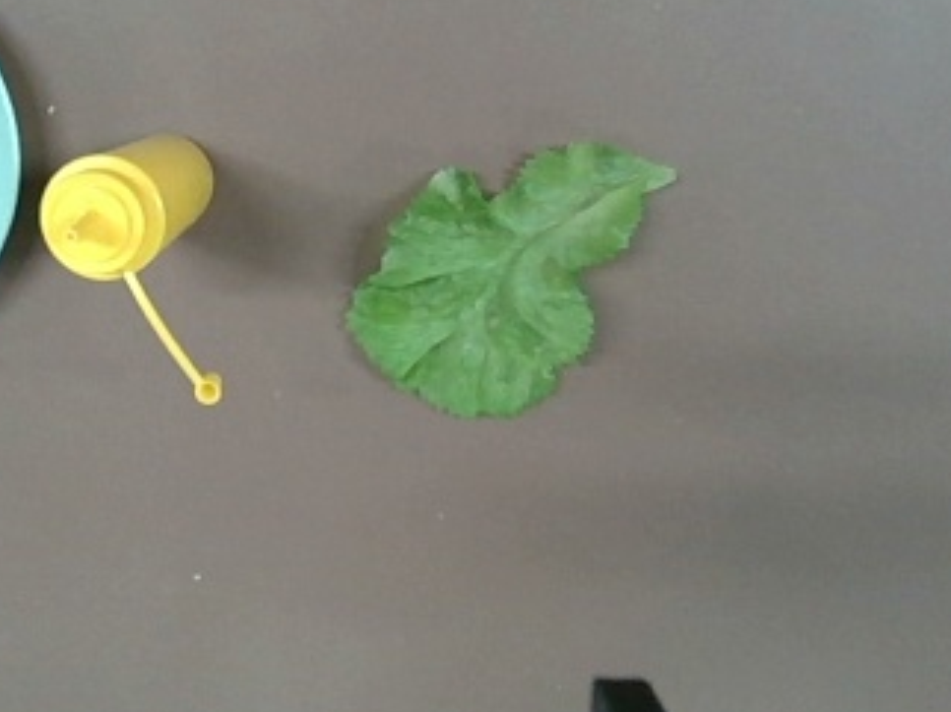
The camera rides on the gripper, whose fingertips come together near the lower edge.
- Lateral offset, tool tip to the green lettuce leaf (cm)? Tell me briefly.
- 8 centimeters to the right, more or less.
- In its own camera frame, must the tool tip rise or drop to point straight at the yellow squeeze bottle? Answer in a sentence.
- Shift up, then it points at the yellow squeeze bottle.
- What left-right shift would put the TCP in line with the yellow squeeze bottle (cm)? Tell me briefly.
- Probably 7 centimeters to the left.
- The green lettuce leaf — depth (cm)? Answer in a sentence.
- It's about 57 centimeters away.
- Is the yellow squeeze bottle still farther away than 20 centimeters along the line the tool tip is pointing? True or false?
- True.
